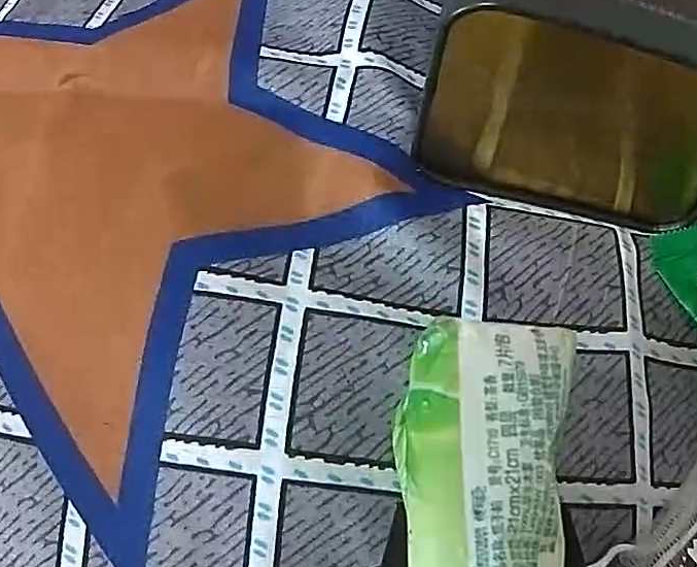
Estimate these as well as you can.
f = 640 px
[request] What is the distance between the camera and the point at x=488, y=125, in mm? Leave out the unit.
[reply] 147
[request] What is the distance between the camera and the point at x=74, y=218, in mm? Leave out the unit.
[reply] 156
[request] What is the distance between the camera and the point at x=252, y=445, in mm? Leave out the unit.
[reply] 132
[request] What is the distance between the camera and the point at x=216, y=533, in mm? Leave out the unit.
[reply] 124
[request] What is the distance between the camera and the point at x=22, y=219, in mm? Leave out the unit.
[reply] 156
